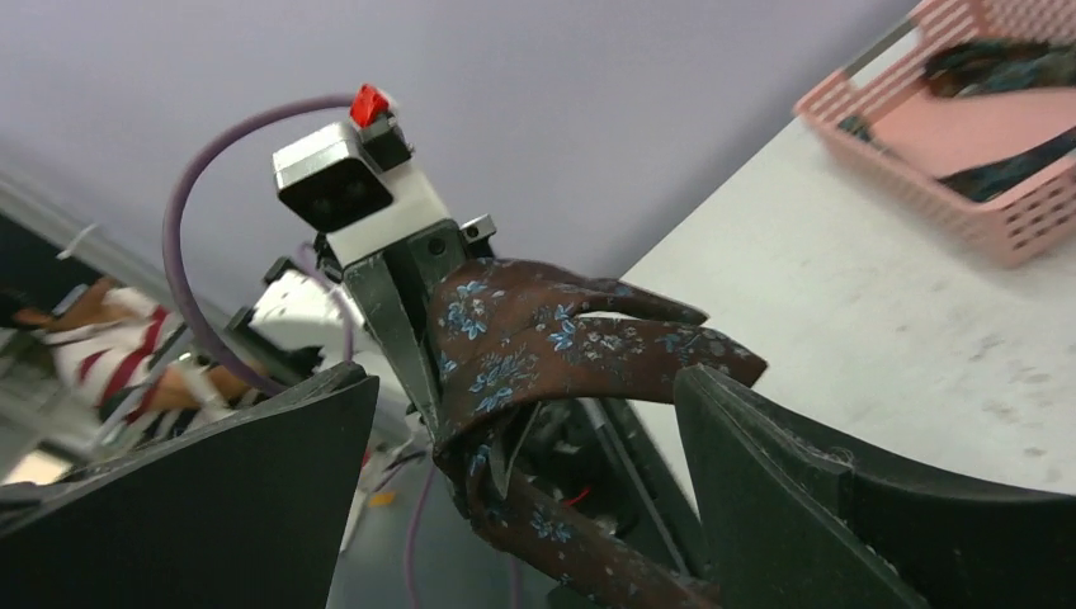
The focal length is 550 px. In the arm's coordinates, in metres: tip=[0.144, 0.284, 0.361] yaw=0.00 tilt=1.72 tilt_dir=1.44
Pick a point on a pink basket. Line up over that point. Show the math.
Pink basket: at (1014, 225)
Where the gripper would land: below the image
Offset right in the image: about 0.207 m
Offset up in the image: about 0.242 m
Image right, in the arm's axes = (cos(yaw), sin(yaw)) = (cos(0.00), sin(0.00)) = (1.000, 0.000)
Image up, in the arm's axes = (-sin(yaw), cos(yaw)) = (0.000, 1.000)
Move = offset right * image right + offset up * image up = 0.207 * (1.000, 0.000) + 0.242 * (0.000, 1.000) = (0.207, 0.242) m
Goal = tip + move = (0.144, 0.284) + (0.207, 0.242) = (0.351, 0.526) m
Length of the move = sqrt(0.207^2 + 0.242^2) = 0.318 m
Lined up before the move (within 0.02 m)? 0.318 >= 0.02, so no
